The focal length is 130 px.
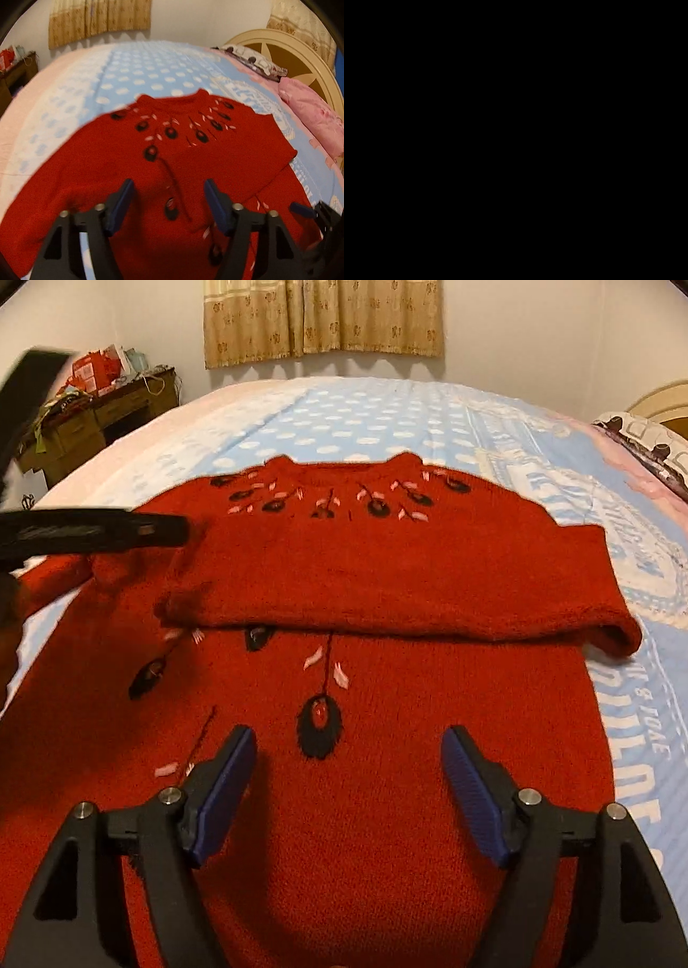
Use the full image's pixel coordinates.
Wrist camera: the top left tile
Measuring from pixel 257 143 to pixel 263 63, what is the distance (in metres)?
0.901

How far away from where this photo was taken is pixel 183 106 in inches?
10.27

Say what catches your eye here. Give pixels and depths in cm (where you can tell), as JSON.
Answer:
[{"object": "small red knitted sweater", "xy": [120, 159], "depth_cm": 17.0}, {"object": "pink pillow", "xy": [311, 120]}, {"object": "patterned pillow", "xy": [254, 57], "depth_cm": 68.0}, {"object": "cream headboard", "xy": [301, 56]}]

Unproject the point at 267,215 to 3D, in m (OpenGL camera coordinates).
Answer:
(0.068, -0.047, -0.061)

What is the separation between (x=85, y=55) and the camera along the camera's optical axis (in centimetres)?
52.4

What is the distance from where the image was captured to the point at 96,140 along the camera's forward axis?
18.4 cm

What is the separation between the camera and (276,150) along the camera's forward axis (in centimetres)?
20.9

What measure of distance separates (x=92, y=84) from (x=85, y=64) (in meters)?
0.272

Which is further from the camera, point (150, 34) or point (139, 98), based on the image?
point (150, 34)

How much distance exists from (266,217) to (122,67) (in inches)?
20.36

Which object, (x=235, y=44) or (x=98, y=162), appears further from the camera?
(x=235, y=44)

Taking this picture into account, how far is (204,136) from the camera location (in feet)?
0.704

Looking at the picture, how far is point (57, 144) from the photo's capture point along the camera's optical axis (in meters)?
0.177

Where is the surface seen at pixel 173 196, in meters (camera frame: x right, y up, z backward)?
(0.007, -0.056, -0.143)

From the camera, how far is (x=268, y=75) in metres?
0.616

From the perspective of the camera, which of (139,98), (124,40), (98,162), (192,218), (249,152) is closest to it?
(192,218)

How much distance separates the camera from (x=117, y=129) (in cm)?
20.3

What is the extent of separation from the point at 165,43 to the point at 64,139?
3.256ft
